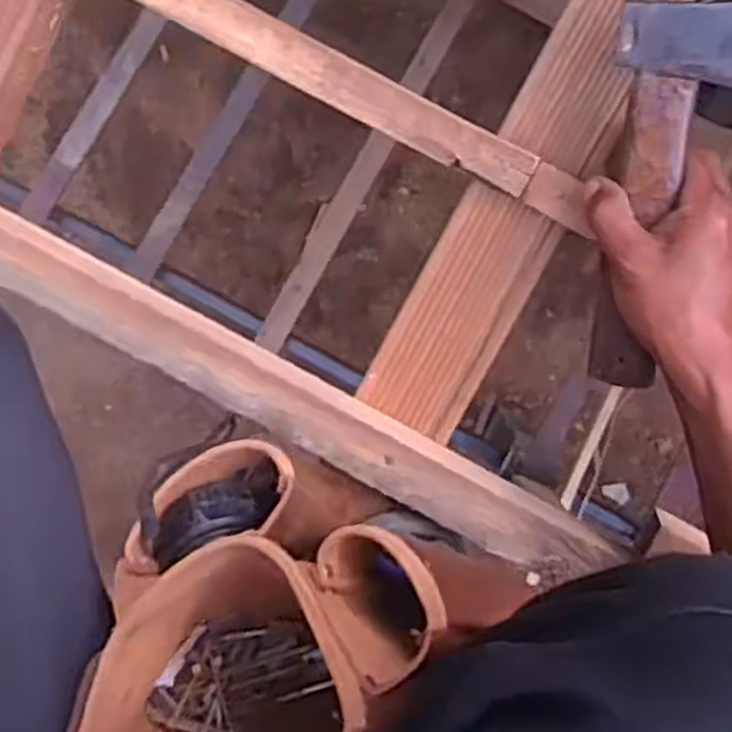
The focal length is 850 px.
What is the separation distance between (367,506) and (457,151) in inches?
9.56

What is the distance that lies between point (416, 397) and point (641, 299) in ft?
0.613

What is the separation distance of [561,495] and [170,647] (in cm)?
236.8

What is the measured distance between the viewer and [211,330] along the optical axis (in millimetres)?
571

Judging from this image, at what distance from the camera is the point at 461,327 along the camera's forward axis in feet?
1.883

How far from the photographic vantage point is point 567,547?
573 mm

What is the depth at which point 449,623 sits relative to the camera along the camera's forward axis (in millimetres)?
445

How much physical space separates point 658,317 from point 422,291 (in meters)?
0.172

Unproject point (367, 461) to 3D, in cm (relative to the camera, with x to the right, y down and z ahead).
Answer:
(0.6, 5.5, 57.8)

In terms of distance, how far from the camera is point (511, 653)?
0.305 m

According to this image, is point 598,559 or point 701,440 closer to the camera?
point 701,440

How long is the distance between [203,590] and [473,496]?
16.9 cm

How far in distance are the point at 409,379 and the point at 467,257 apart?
9.2 centimetres

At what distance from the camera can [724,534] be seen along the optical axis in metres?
0.462

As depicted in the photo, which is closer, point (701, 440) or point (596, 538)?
point (701, 440)

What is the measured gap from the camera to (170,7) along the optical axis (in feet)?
1.659

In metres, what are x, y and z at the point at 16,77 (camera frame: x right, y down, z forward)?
(-0.230, -0.197, 0.575)

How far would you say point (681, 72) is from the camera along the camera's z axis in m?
0.420

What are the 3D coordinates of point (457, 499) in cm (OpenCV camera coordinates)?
(6.4, 8.0, 57.9)

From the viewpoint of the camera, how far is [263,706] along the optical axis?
56.7 centimetres
